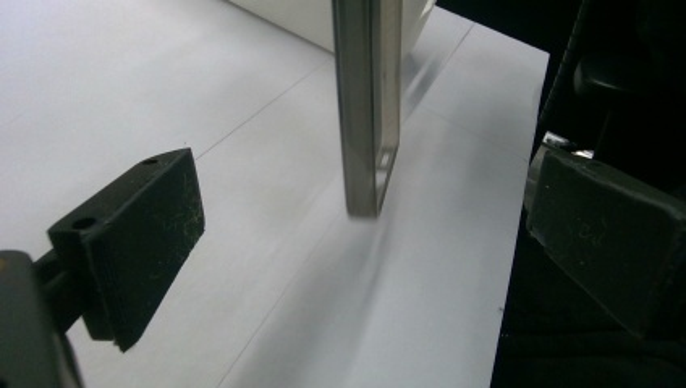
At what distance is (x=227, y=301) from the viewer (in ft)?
0.546

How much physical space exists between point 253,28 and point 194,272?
9.98 inches

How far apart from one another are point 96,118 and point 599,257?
261mm

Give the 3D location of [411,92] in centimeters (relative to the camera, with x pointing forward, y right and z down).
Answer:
(32.4, 6.3, -9.4)

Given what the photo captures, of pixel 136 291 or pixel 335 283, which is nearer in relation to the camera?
pixel 136 291

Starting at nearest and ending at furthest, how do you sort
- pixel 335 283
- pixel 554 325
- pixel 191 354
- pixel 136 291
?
pixel 136 291
pixel 191 354
pixel 335 283
pixel 554 325

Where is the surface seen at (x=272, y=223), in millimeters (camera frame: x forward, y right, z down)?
(199, -40, 17)

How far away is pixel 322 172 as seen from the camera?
0.234 metres

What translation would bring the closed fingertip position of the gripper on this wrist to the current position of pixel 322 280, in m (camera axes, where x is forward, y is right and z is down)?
(0.077, -0.015, 0.050)

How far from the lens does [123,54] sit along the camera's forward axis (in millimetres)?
264

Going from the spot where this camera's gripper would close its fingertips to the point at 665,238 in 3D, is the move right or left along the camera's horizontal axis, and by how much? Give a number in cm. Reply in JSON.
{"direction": "right", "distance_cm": 5.1}

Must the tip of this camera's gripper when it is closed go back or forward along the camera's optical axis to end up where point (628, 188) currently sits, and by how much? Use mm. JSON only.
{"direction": "back", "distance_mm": 39}

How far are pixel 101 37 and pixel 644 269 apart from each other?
13.66 inches

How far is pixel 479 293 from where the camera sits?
0.667 feet

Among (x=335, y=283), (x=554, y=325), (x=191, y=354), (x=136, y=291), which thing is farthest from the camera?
(x=554, y=325)

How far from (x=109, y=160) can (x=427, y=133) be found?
0.226 metres

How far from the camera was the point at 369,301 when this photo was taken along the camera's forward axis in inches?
7.24

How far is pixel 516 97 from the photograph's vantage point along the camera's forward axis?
368mm

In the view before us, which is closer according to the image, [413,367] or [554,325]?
[413,367]

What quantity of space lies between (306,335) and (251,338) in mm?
25

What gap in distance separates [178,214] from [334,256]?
12.1 cm

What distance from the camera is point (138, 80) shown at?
25.0cm

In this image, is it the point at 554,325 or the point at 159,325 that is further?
the point at 554,325

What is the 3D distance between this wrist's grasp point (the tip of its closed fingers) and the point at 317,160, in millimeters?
135

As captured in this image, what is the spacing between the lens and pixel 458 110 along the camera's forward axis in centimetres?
32.5

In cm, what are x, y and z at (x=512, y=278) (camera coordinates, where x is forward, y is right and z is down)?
(23.2, 11.2, 5.6)

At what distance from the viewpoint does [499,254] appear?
0.225 m
